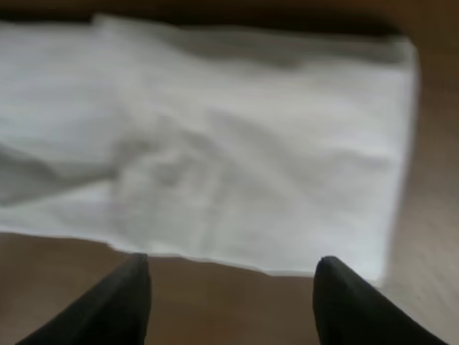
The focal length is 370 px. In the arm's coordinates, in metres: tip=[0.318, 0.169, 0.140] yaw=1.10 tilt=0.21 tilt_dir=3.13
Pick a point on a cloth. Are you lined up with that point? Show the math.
Cloth: at (205, 144)
Where the gripper would land: (253, 141)
Offset right in the image: about -0.032 m
Offset up in the image: about -0.006 m
Image right, in the arm's axes = (cos(yaw), sin(yaw)) = (cos(1.10), sin(1.10)) = (0.454, 0.891)
Image up, in the arm's axes = (-sin(yaw), cos(yaw)) = (-0.891, 0.454)
Move = offset right * image right + offset up * image up = -0.032 * (0.454, 0.891) + (-0.006) * (-0.891, 0.454) = (-0.009, -0.031) m
Target = tip + move = (0.318, 0.169) + (-0.009, -0.031) = (0.309, 0.138) m
Length of the move = sqrt((-0.009)^2 + (-0.031)^2) = 0.032 m
Lined up (within 0.02 m)? 0.032 >= 0.02, so no
